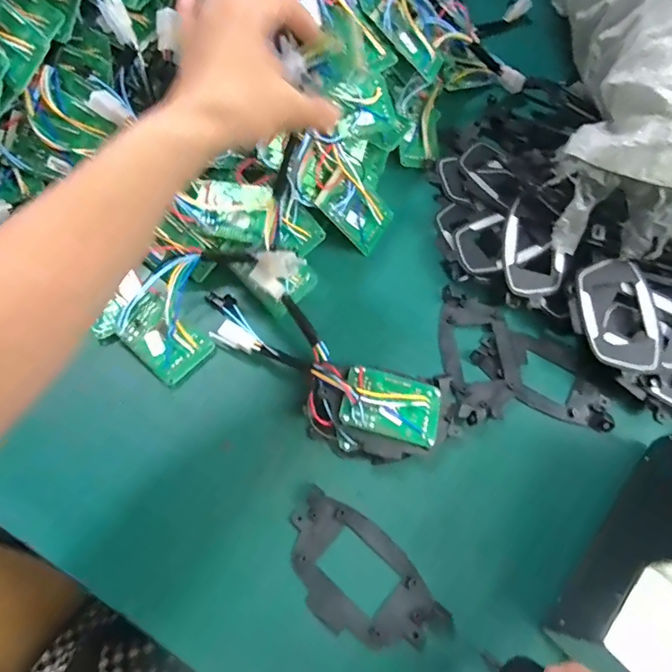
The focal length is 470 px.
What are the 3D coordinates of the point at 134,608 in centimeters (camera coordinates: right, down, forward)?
(-14.3, 19.4, 33.1)

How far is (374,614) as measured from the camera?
1.049ft

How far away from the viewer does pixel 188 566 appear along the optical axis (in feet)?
1.15

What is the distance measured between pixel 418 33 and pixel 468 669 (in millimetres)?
541

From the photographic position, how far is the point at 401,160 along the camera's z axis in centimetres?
49.0

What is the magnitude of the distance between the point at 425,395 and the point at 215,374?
0.562 feet

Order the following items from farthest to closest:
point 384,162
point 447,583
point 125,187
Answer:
point 384,162 → point 447,583 → point 125,187

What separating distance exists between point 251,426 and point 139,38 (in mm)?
341

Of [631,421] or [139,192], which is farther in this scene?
[631,421]

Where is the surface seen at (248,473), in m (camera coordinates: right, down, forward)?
(-0.071, 0.111, 0.376)

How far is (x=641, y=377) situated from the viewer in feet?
1.25

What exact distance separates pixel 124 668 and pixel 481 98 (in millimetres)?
714

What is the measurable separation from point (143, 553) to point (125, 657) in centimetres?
17.5

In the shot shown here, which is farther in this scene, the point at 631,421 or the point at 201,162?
the point at 631,421

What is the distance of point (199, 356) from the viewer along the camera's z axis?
0.38 metres

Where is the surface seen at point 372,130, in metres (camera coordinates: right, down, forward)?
(0.033, -0.185, 0.419)

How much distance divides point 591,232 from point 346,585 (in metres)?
0.35

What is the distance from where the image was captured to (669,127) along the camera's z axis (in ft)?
1.11

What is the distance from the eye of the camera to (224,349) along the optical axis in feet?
1.28

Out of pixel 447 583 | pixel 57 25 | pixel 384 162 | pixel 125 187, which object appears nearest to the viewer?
pixel 125 187

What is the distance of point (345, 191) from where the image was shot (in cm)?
40.6

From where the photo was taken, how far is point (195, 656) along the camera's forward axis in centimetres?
33.5

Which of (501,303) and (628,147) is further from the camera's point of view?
(501,303)
